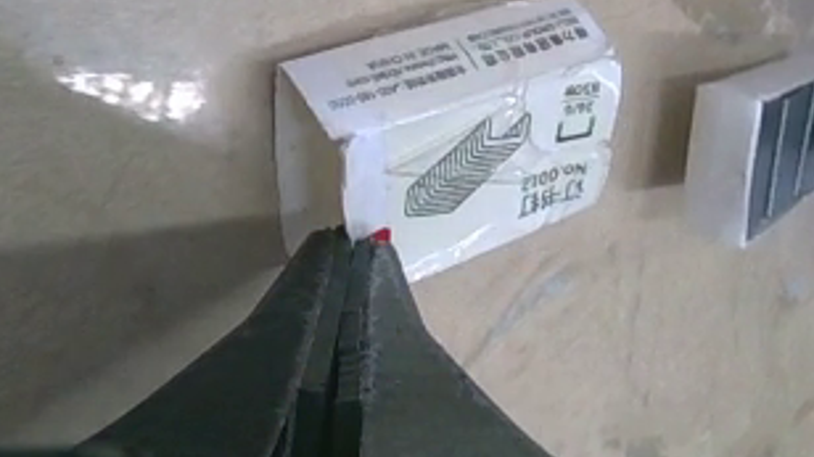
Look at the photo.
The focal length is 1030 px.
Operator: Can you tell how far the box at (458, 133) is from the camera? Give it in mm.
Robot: 148
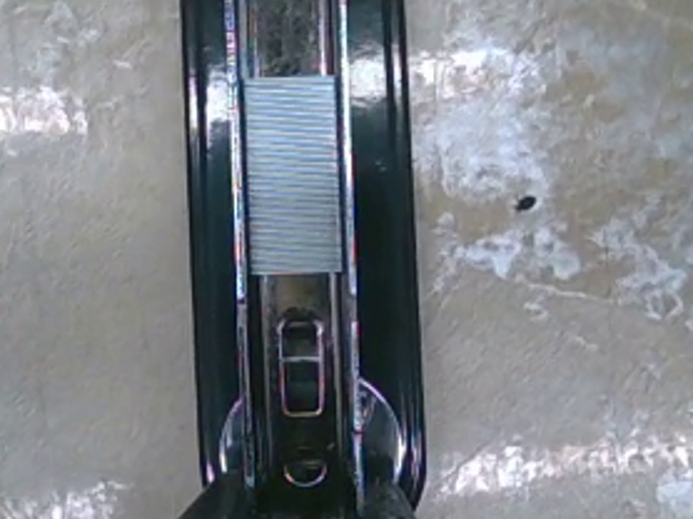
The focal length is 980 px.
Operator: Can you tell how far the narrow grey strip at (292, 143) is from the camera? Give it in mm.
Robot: 148
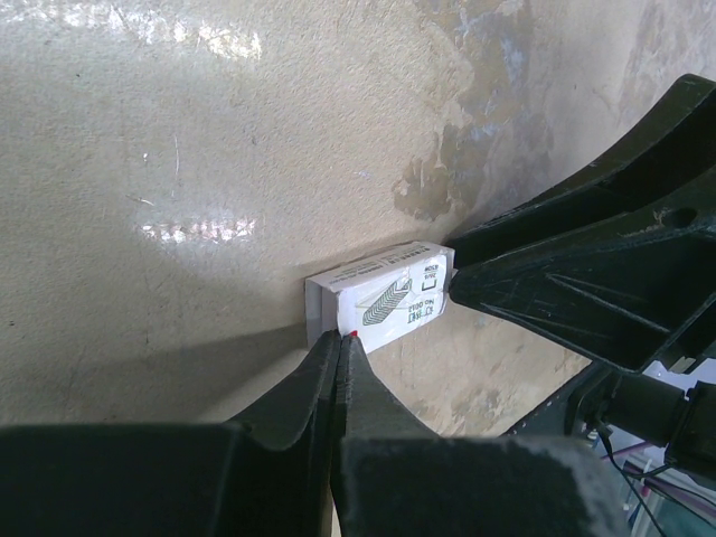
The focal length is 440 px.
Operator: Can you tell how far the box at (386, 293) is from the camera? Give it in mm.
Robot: 152
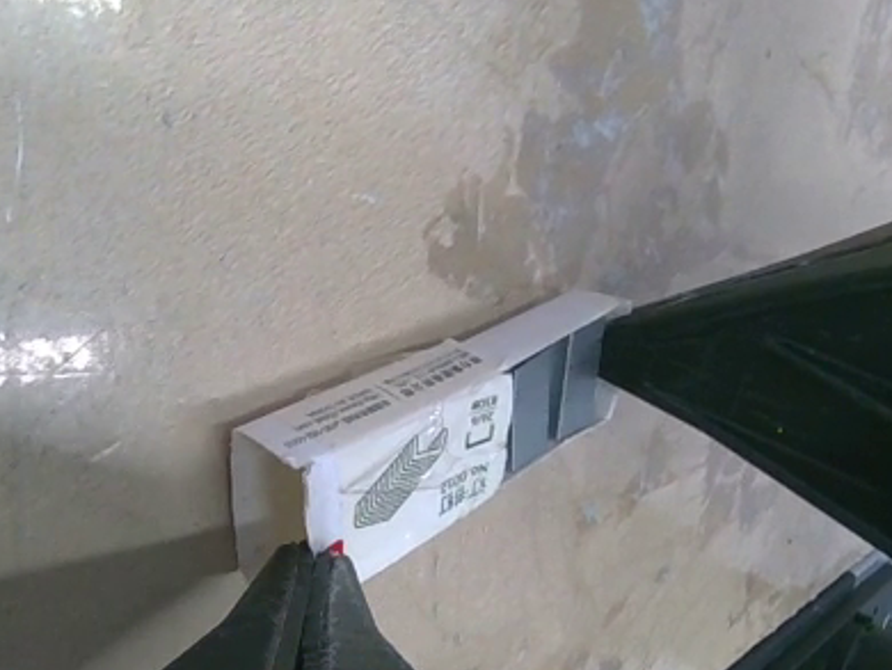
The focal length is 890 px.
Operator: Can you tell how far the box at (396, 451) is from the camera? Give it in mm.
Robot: 149
